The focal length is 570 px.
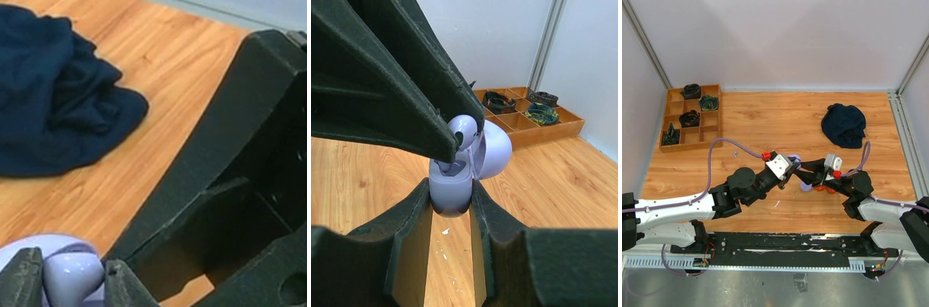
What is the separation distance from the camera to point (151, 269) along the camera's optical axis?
0.179 metres

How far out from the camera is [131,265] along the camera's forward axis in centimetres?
17.0

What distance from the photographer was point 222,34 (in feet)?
2.236

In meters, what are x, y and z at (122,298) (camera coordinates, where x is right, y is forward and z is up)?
(-0.006, 0.107, -0.028)

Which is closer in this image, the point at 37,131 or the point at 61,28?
the point at 37,131

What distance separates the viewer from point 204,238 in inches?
7.39

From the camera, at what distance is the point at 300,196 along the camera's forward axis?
17.7 centimetres

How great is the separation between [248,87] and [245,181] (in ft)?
0.097

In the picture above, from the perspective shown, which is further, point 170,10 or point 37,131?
point 170,10

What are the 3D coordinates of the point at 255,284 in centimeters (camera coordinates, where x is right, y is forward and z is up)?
(2.7, 15.3, -3.5)

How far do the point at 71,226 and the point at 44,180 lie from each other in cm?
6.4

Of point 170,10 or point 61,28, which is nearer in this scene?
point 61,28

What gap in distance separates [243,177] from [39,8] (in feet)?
2.075

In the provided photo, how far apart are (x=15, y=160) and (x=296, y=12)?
0.420m

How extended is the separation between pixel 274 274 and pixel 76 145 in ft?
1.275

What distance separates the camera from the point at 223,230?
194 millimetres

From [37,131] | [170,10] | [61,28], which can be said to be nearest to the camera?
[37,131]

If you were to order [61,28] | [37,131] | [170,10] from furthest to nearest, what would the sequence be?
[170,10], [61,28], [37,131]

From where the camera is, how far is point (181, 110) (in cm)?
58.6

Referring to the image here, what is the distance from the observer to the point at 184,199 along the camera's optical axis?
0.561 feet

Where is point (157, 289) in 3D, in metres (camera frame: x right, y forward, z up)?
(0.001, 0.195, -0.047)

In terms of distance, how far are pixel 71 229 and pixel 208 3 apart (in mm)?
442

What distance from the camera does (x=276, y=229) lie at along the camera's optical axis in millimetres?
186
